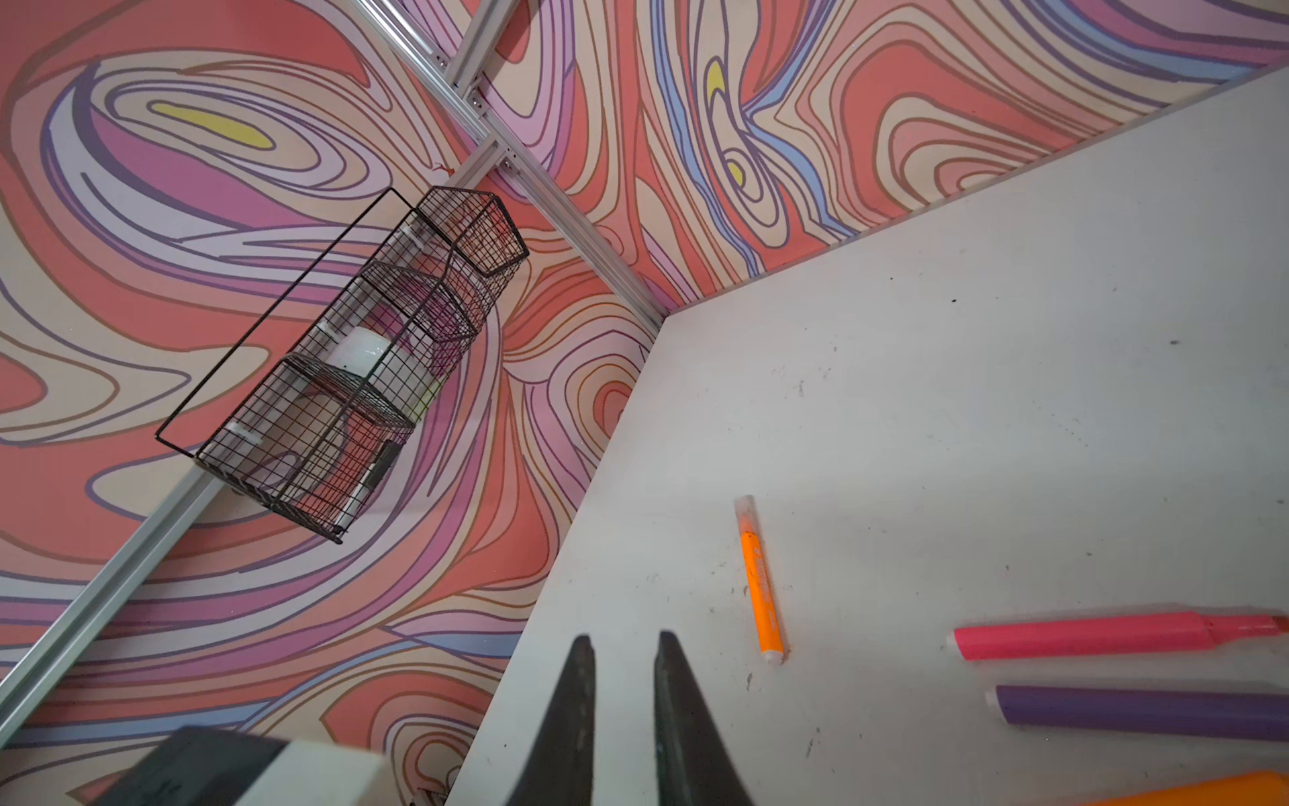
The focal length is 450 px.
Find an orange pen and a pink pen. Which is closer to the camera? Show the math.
Orange pen: pixel (758, 580), depth ≈ 35.8 cm
Pink pen: pixel (1063, 639), depth ≈ 22.2 cm
Depths: 22.2 < 35.8
Answer: pink pen
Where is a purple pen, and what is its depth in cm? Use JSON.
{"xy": [1103, 709], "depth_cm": 20.1}
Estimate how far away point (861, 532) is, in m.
0.334
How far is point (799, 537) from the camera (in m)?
0.368
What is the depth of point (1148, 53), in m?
0.363
